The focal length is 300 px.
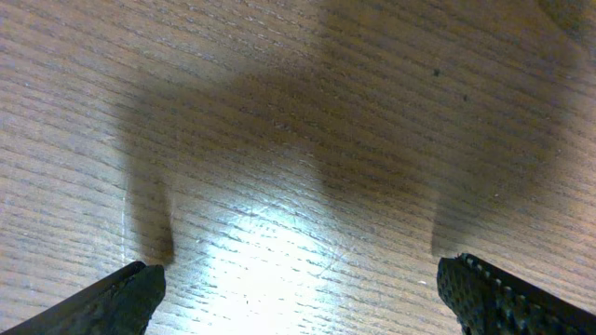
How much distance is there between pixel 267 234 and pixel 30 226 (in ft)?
0.25

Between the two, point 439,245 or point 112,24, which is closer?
point 112,24

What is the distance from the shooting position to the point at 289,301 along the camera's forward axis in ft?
0.35

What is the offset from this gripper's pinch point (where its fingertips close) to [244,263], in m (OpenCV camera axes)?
(-0.018, -0.001, 0.007)

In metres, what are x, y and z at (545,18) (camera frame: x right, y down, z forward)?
(0.069, -0.043, 0.085)

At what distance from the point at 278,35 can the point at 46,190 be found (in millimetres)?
85

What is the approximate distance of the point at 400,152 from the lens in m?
0.09

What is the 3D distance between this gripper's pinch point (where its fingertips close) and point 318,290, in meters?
0.02

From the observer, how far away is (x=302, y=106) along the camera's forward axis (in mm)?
89

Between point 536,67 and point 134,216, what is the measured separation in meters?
0.13

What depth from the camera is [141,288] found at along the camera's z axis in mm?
87

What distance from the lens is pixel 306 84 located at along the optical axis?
0.09 metres

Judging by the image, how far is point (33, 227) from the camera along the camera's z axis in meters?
0.10

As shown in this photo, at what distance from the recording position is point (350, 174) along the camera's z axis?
0.313ft

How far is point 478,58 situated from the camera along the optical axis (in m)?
0.09

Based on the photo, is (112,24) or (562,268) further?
(562,268)

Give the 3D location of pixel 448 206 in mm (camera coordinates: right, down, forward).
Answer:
(49, 13, 100)

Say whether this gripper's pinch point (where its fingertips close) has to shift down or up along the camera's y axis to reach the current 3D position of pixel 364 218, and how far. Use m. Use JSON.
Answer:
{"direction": "up", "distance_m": 0.017}

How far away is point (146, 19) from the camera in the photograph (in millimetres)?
80

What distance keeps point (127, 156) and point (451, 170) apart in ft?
0.33

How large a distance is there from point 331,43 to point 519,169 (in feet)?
0.24

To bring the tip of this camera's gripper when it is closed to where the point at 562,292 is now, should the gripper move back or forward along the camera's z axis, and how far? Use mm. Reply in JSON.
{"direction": "forward", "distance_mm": 18}

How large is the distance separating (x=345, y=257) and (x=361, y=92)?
0.06 m

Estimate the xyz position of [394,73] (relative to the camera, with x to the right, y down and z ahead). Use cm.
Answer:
(2.7, -2.7, 8.7)
